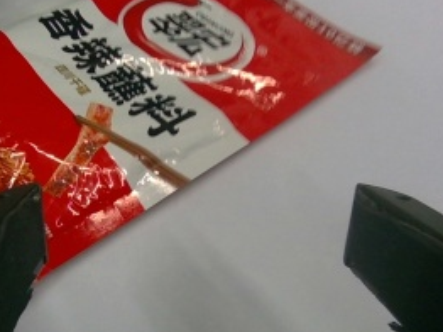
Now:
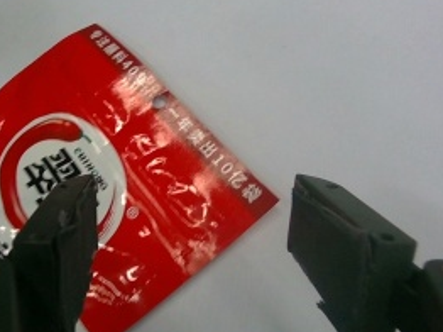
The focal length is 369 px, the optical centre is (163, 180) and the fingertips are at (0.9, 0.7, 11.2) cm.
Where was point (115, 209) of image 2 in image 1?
[246, 48]
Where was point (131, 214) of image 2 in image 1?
[260, 51]
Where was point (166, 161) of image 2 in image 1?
[280, 25]
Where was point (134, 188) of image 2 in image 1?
[259, 37]
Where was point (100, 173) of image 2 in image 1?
[225, 26]
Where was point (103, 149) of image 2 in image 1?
[224, 13]
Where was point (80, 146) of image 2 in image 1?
[201, 10]
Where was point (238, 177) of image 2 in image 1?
[340, 41]
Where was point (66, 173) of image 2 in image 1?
[193, 24]
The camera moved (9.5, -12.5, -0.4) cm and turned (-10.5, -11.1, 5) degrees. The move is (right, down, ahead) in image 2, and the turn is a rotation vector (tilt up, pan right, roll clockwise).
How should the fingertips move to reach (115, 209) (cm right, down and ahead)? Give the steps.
Match in image 1: (246, 48)
Lens distortion: small
Corrected for the turn = (246, 48) rotated by (10.5, 11.1, -5) degrees = (320, -59)
Parallax in y = -59 - 209 = -268 px
Pixels from centre = -59 - 180 = -239 px
Depth = (focal length × move down - pixels from centre × move ahead) / parallax = (369 × (-12.5) - (-239) × (-0.4)) / (-268) = (-4612.5 - 95.6) / (-268) = -4708.1 / (-268) = 17.6 cm
Right of the camera = (x - centre x) × depth / focal length = (115 - 163) × 17.6 / 369 = -2.3 cm
Down from the camera = (y - centre y) × depth / focal length = (209 - 180) × 17.6 / 369 = 1.4 cm
From the fingertips = (right, down, depth) - fingertips = (-2.3, 1.4, 17.6) - (0.9, 0.7, 11.2) = (-3.2, 0.7, 6.4) cm
Is that point where the fingertips would close? no
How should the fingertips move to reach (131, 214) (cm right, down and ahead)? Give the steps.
Match in image 1: (260, 51)
Lens distortion: small
Corrected for the turn = (260, 51) rotated by (10.5, 11.1, -5) degrees = (338, -58)
Parallax in y = -58 - 214 = -272 px
Pixels from centre = -58 - 180 = -238 px
Depth = (focal length × move down - pixels from centre × move ahead) / parallax = (369 × (-12.5) - (-238) × (-0.4)) / (-272) = (-4612.5 - 95.2) / (-272) = -4707.7 / (-272) = 17.3 cm
Right of the camera = (x - centre x) × depth / focal length = (131 - 163) × 17.3 / 369 = -1.5 cm
Down from the camera = (y - centre y) × depth / focal length = (214 - 180) × 17.3 / 369 = 1.6 cm
From the fingertips = (right, down, depth) - fingertips = (-1.5, 1.6, 17.3) - (0.9, 0.7, 11.2) = (-2.4, 0.9, 6.1) cm
Is that point where the fingertips would close? no
